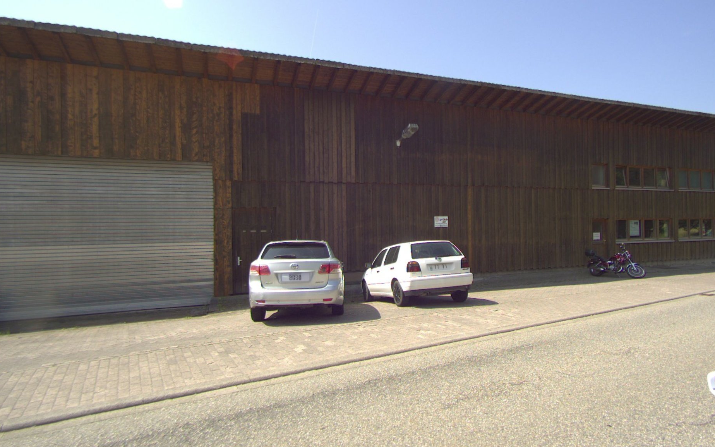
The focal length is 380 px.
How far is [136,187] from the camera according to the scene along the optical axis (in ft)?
36.7

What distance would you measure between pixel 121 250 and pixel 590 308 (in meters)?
12.1

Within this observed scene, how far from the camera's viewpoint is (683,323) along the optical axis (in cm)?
645

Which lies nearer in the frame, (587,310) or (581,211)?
(587,310)

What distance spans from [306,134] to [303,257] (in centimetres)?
692

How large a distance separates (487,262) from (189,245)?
10.9 meters

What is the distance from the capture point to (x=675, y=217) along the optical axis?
22662 mm

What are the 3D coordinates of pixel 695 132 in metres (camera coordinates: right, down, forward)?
(17.49, -4.53, 19.72)

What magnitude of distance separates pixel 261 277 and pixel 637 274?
1449 centimetres

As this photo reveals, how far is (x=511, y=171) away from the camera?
15.5m

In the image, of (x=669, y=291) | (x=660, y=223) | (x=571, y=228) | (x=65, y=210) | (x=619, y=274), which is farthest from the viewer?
(x=660, y=223)

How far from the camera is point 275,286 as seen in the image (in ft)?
20.9

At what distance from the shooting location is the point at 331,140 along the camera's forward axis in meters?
12.9

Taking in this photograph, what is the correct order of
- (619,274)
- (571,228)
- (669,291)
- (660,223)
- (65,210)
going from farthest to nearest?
(660,223) > (571,228) > (619,274) > (65,210) > (669,291)

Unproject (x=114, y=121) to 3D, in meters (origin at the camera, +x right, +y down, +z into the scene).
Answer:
(-6.83, -2.75, 10.71)

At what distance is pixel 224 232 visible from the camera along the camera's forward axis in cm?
1174

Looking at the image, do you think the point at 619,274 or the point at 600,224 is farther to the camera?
the point at 600,224

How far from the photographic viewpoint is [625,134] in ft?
58.4

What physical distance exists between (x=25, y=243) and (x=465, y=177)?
14.1 meters

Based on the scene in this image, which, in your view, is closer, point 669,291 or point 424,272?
point 424,272

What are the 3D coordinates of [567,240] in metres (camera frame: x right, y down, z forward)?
(9.20, 0.73, 16.68)

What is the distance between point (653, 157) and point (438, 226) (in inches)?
492

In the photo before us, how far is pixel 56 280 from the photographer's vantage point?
10552 millimetres
